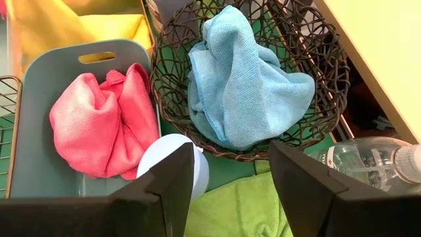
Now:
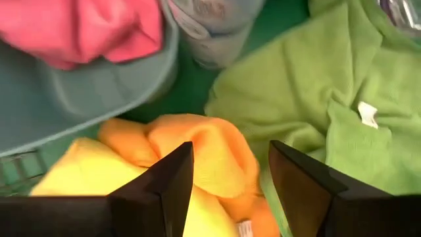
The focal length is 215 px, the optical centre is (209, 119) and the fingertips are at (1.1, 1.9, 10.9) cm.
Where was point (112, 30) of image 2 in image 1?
[130, 165]
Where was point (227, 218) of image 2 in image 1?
out of view
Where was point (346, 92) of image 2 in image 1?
[273, 230]
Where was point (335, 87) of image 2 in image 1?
[266, 224]
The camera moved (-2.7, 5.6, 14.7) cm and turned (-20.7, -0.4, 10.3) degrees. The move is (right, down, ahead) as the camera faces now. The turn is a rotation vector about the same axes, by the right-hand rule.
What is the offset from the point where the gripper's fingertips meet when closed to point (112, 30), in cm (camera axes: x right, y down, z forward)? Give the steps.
Match in image 1: (130, 165)
Lens distortion: small
With the camera's turn undone = (130, 165) rotated by (20.7, 0.4, -10.3) degrees = (136, 100)
Parallax in y = 100 - 30 = 70 px
Pixels from centre = 100 - 119 = -19 px
Depth = (focal length * move down - pixels from centre * move ahead) / parallax = (215 * 5.6 - (-19) * 14.7) / 70 = (1204 - (-279.3)) / 70 = 1483.3 / 70 = 21.2 cm
Right of the camera = (x - centre x) * depth / focal length = (112 - 209) * 21.2 / 215 = -9.6 cm
Down from the camera = (y - centre y) * depth / focal length = (30 - 119) * 21.2 / 215 = -8.8 cm
Offset = (right, down, depth) - fingertips = (-9.6, -8.8, 21.2) - (1.1, 1.9, 10.9) = (-10.7, -10.7, 10.3) cm
Between the fingers? no
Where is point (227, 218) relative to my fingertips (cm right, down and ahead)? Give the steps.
Match in image 1: out of view, so can't triangulate
Depth ≈ 19.9 cm
Right of the camera = (x - centre x) * depth / focal length = (227 - 209) * 19.9 / 215 = 1.7 cm
Down from the camera = (y - centre y) * depth / focal length = (218 - 119) * 19.9 / 215 = 9.2 cm
Offset = (right, down, depth) - fingertips = (1.7, 9.2, 19.9) - (1.1, 1.9, 10.9) = (0.6, 7.3, 9.0) cm
Between the fingers? no
